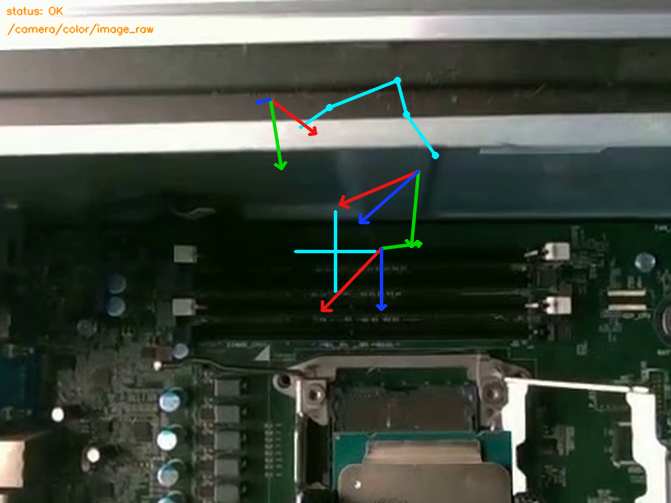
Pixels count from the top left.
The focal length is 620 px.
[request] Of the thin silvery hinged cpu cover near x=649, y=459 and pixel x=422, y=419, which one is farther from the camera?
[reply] That's pixel x=422, y=419.
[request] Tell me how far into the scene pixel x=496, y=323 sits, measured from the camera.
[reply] Pixel x=496, y=323 sits about 24.2 centimeters away.
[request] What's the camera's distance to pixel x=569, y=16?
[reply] About 27.7 centimeters from the camera.
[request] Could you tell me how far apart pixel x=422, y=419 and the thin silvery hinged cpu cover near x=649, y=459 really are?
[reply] ~8.5 centimeters
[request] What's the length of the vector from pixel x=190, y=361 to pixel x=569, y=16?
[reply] Around 22.5 centimeters, point to point.
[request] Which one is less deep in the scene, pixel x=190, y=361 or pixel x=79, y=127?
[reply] The nearer one is pixel x=79, y=127.
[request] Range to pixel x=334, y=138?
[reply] 10.6 centimeters, roughly.
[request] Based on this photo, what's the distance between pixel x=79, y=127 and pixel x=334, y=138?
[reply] The distance is about 4.4 centimeters.
